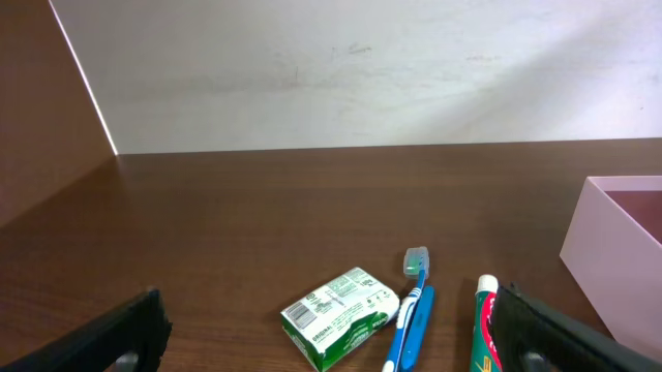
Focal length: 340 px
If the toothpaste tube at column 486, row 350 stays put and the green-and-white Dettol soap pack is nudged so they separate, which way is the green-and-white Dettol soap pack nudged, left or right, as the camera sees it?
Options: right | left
left
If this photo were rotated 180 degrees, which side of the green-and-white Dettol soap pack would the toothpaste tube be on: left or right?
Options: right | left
left
